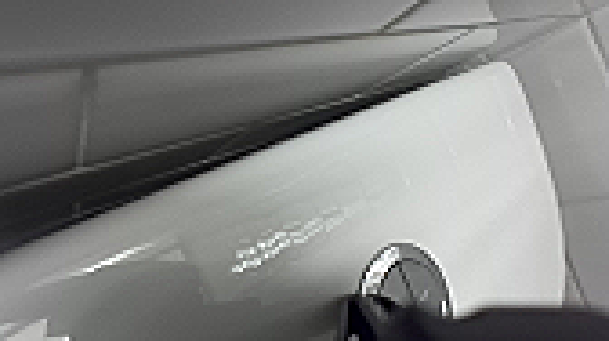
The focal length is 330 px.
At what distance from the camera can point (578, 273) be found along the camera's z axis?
0.33m

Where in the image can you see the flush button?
[411, 273]

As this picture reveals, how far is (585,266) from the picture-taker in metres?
0.32

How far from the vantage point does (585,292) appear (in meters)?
0.33
